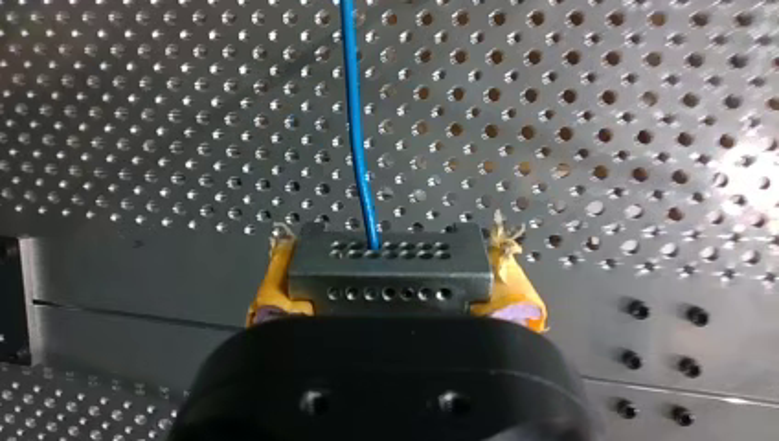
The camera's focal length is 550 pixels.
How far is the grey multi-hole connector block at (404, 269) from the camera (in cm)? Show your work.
True size ≈ 4.3 cm
Endpoints: (289, 269), (489, 269)
Size in the image = 489 - 289 = 200 px
Distance = focal length × true size / size in the image = 550 × 4.3 / 200 = 11.8 cm
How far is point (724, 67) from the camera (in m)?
0.28
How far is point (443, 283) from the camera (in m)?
0.12
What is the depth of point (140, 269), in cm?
38.3
